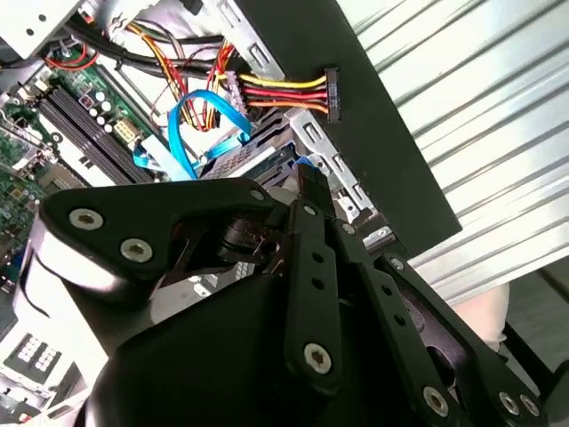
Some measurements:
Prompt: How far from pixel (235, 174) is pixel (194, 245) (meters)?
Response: 0.126 meters

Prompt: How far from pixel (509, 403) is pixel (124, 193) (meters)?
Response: 0.104 meters

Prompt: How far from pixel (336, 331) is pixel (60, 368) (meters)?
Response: 0.438 meters

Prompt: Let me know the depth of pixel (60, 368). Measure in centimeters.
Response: 38.9 centimeters.

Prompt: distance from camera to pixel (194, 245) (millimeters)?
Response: 104 millimeters from the camera.

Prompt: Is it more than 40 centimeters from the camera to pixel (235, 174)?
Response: No.

